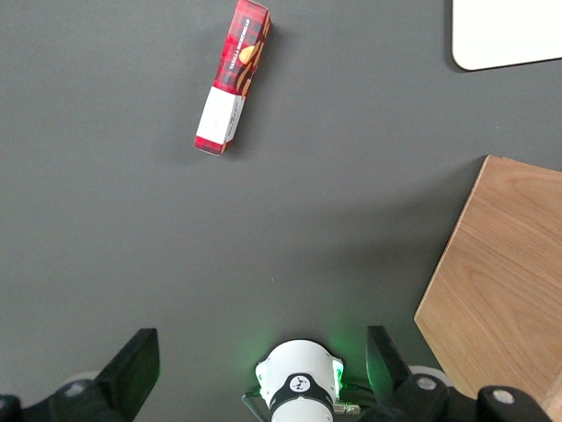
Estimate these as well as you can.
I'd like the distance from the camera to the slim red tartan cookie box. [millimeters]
Around 497 mm.
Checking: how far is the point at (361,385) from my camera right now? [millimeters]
Around 770 mm.
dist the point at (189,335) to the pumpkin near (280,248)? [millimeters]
I can't spot any pumpkin.
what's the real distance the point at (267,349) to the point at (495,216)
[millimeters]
Around 504 mm.
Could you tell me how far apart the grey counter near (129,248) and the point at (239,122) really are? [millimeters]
Around 321 mm.
